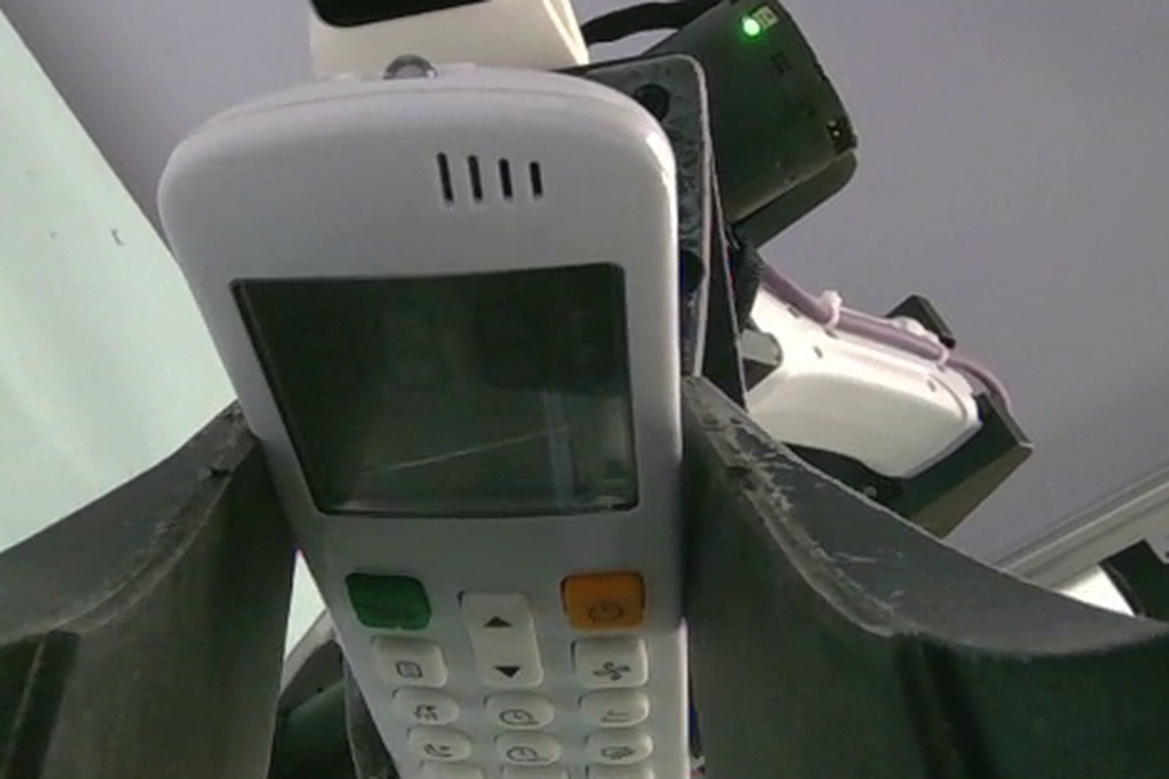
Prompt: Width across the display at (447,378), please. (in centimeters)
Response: ~3.6 cm.

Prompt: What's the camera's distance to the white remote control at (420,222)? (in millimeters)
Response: ~96 mm.

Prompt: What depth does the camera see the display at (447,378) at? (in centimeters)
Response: ~10.7 cm.

